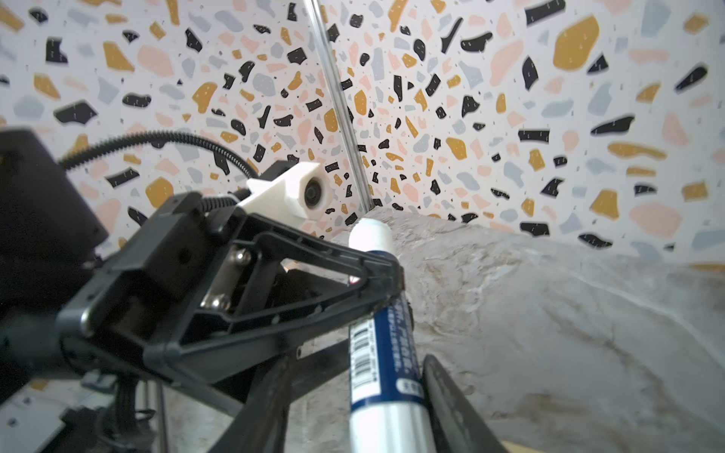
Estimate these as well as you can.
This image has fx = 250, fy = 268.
Q1. what is distance of the spot at (225,407) to the camera
Measure in cm. Digits only.
A1. 11.2

Q2. Depth ordering question: the spot at (292,208) in front of the spot at (583,284) relative to the camera?
A2. Yep

Q3. Which is nearer to the camera, would you say: the spot at (146,333) or the spot at (464,267)?
A3. spot at (146,333)

Q4. For this image, determine the depth of the spot at (616,155). Measure in cm. Digits only.
A4. 42.0

